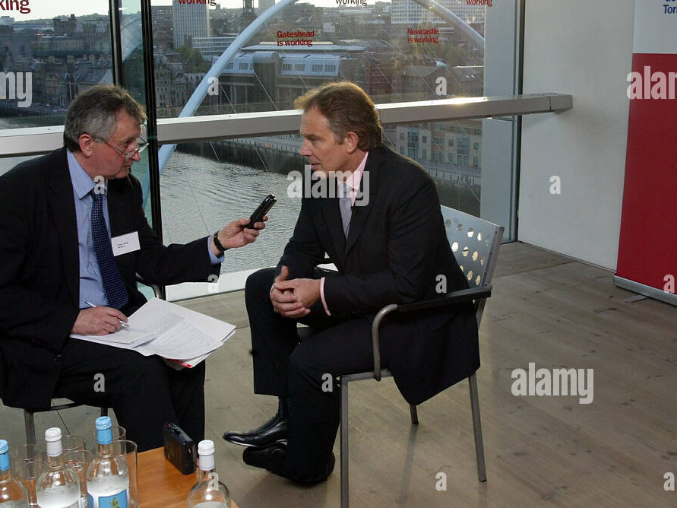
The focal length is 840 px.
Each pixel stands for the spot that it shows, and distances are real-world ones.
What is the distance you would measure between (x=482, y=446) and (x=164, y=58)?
2521mm

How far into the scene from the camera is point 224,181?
4.56 meters

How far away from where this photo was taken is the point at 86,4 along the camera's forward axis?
13.1 ft

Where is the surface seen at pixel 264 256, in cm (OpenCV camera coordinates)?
(-42, 1, 480)

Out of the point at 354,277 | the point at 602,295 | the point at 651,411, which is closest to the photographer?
the point at 354,277

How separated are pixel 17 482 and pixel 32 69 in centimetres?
277

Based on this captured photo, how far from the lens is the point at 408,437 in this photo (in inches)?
122

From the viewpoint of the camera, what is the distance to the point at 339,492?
2731mm

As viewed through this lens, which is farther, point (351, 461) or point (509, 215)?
point (509, 215)

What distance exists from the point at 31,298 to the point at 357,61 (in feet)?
9.54

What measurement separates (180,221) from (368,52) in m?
1.49

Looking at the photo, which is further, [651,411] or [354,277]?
[651,411]

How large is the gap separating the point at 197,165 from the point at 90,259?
1840 mm

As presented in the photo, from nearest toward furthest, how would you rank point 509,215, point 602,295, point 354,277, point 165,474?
point 165,474 < point 354,277 < point 602,295 < point 509,215

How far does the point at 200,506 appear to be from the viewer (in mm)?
1626

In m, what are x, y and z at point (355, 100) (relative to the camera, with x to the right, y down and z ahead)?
(0.06, -0.49, 2.64)

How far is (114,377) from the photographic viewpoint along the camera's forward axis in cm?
243

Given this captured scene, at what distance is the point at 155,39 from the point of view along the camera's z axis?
13.6 ft

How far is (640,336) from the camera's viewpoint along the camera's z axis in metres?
4.01

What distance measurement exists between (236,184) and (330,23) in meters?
1.04

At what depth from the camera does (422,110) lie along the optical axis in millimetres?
4682

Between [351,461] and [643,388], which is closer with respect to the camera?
[351,461]

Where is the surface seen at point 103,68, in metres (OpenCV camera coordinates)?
(-1.17, -0.92, 4.13)
